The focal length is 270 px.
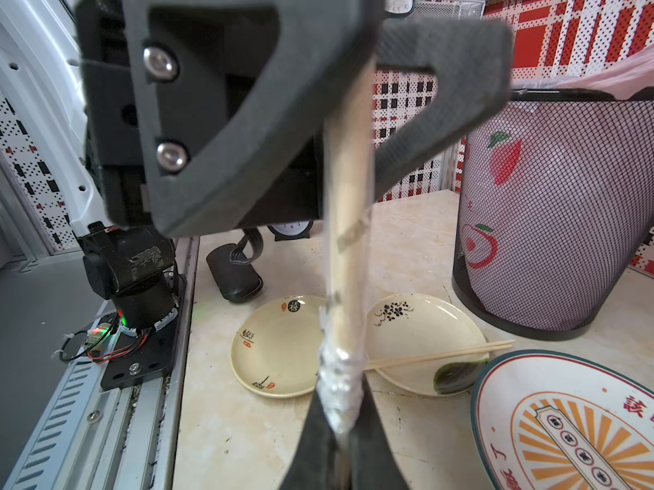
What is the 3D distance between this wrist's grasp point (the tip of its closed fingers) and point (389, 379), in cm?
22.6

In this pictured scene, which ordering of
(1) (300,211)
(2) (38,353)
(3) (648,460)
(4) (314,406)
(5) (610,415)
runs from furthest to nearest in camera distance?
(2) (38,353), (5) (610,415), (3) (648,460), (1) (300,211), (4) (314,406)

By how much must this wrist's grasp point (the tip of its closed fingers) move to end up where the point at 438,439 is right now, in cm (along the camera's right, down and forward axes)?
(10.1, 12.2, 16.1)

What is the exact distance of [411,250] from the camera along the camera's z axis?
0.550 metres

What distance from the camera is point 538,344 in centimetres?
34.3

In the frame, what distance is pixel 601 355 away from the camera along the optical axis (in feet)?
1.056

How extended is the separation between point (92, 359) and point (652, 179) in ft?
2.084

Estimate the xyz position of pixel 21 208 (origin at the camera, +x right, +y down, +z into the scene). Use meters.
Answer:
(-0.577, -0.066, 0.543)

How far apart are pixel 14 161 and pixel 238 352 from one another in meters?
0.561

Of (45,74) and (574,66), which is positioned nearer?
(45,74)

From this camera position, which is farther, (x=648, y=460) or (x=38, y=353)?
(x=38, y=353)

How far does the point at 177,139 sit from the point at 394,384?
0.966ft

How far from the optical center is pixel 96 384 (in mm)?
325

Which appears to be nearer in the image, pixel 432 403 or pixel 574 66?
pixel 432 403

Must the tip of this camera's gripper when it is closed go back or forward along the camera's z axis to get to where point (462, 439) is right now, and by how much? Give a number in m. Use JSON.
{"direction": "forward", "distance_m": 0.160}

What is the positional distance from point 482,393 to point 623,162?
24.1 cm

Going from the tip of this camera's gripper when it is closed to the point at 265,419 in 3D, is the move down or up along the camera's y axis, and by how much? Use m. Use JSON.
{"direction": "down", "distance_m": 0.116}

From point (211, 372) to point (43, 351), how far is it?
230 millimetres

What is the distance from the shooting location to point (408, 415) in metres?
0.277

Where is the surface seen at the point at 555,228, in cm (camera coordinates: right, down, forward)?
(24.4, -1.7, 28.2)

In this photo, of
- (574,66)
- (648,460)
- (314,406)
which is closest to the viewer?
(314,406)

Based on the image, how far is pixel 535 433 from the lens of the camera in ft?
0.824

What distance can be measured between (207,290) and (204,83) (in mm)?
439

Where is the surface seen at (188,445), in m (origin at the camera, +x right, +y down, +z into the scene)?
(-0.130, 0.176, 0.267)

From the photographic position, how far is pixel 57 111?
0.273 m

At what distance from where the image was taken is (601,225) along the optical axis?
0.268 meters

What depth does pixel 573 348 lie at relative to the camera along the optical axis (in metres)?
0.334
